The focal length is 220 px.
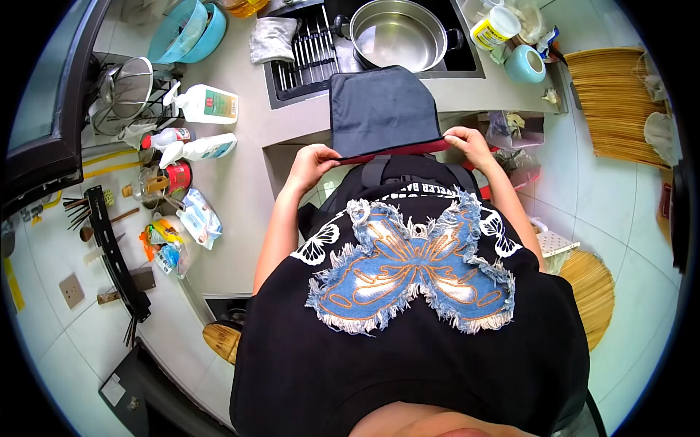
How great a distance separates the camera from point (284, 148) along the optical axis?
0.829 meters

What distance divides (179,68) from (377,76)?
2.356 ft

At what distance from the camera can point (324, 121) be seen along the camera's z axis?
0.586 metres

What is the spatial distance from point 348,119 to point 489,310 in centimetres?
56.7

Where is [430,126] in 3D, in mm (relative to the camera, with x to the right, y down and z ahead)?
(231, -246, 550)

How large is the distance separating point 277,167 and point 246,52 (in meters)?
0.467

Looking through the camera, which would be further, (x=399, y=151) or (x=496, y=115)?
(x=496, y=115)

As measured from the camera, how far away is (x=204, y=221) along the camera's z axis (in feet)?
2.161

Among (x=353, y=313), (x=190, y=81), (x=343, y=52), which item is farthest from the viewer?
(x=343, y=52)

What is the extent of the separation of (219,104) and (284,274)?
1.754 feet

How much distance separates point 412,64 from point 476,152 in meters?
0.496

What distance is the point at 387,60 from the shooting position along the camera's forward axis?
659 mm

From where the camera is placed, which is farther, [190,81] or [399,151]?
[190,81]

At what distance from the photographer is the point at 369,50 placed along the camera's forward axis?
68.7 cm

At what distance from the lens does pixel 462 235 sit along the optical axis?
18.2cm

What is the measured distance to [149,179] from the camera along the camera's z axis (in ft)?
1.741

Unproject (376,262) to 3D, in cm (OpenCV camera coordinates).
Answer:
(2.7, 4.1, 19.4)

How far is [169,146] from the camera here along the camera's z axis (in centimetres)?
39.1

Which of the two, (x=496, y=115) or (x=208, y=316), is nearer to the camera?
(x=496, y=115)

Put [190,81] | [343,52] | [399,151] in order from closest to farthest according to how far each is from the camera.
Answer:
[399,151] < [190,81] < [343,52]

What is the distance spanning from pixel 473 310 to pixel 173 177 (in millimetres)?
812

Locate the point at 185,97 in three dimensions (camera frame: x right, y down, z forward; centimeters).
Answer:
(-38.5, -28.4, 37.8)

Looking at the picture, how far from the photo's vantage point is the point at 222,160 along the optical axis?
0.655 metres
